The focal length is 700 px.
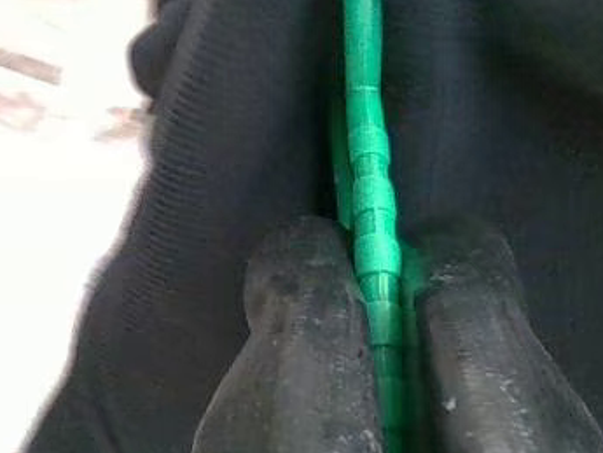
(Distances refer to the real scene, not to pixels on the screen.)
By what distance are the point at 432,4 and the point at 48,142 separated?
111.5 centimetres

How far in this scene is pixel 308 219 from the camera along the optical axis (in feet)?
0.309

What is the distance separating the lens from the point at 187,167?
102 millimetres

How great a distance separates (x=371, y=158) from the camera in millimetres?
93

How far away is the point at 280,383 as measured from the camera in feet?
0.199

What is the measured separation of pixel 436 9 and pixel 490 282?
4.4 cm

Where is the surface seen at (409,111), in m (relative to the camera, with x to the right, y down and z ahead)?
(0.016, -0.017, 0.101)

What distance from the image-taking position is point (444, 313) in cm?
6.9

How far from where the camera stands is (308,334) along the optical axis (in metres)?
0.065

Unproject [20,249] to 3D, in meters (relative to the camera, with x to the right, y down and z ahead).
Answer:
(-0.387, 0.032, 0.977)

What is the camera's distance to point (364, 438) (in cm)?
5.7

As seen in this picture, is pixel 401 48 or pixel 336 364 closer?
pixel 336 364

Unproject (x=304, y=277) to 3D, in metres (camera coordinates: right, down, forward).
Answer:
(0.000, 0.005, 0.076)

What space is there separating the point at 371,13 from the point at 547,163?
4.6cm

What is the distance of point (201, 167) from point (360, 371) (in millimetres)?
49

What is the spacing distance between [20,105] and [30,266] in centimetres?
34.3

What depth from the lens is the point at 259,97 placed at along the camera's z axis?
0.101 m

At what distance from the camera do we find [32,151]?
110.8cm
